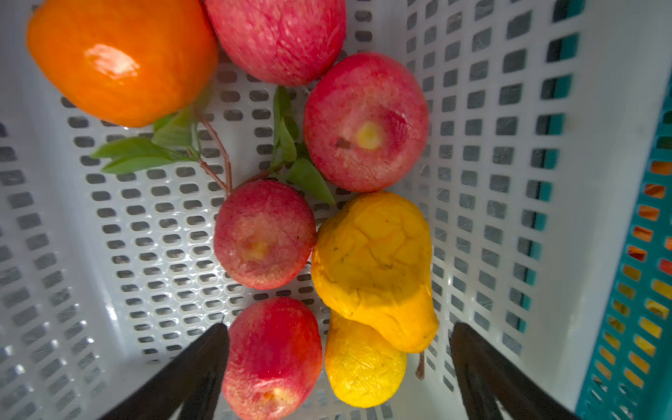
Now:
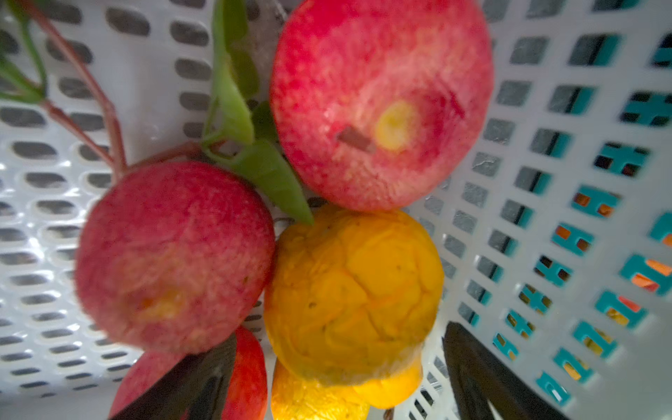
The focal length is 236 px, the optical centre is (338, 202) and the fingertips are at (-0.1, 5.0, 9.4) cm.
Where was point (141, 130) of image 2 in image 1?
[238, 170]
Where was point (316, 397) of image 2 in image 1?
[357, 349]
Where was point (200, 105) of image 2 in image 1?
[267, 151]
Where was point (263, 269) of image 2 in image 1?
[308, 236]
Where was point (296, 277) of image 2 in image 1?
[327, 239]
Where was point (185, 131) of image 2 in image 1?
[259, 167]
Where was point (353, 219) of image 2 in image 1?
[359, 199]
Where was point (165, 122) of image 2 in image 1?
[249, 163]
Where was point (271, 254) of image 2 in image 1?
[313, 230]
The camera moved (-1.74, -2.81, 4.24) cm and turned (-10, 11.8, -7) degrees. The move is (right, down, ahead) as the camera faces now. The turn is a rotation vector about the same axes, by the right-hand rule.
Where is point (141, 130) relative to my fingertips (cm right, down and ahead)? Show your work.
Match in image 1: (238, 170)
Lens distortion: small
Without the rotation = (238, 170) rotated by (10, -11.8, 7) degrees = (176, 102)
Shift in x = 176 - 141 = 35 px
Pixels from centre = 176 - 338 = -162 px
Depth = (focal length * move right - pixels from centre * move ahead) / shift = (236 * (-1.74) - (-162) * 4.24) / 35 = (-410.64 - (-686.88)) / 35 = 276.24 / 35 = 7.9 cm
Right of the camera = (x - centre x) * depth / focal length = (141 - 338) * 7.9 / 236 = -6.6 cm
Down from the camera = (y - centre y) * depth / focal length = (130 - 202) * 7.9 / 236 = -2.4 cm
Offset = (right, down, depth) - fingertips = (-6.6, -2.4, 7.9) - (-0.1, 5.0, 9.4) = (-6.5, -7.4, -1.5) cm
Would closing now pinch that exact spot? no
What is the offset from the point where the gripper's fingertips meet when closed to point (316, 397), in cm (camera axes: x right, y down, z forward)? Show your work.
Match in image 1: (357, 349)
Lens distortion: small
Without the rotation = (357, 349) rotated by (10, -11.8, 7) degrees = (294, 297)
Shift in y = 297 - 397 = -100 px
Pixels from centre = 297 - 202 = 95 px
Depth = (focal length * move down - pixels from centre * move ahead) / shift = (236 * (-2.81) - 95 * 4.24) / (-100) = (-663.16 - 402.8) / (-100) = -1065.96 / (-100) = 10.7 cm
Right of the camera: about -1.0 cm
Down from the camera: about 8.3 cm
Offset = (right, down, depth) - fingertips = (-1.0, 8.3, 10.7) - (-0.1, 5.0, 9.4) = (-0.9, 3.3, 1.3) cm
Would closing now pinch that exact spot? no
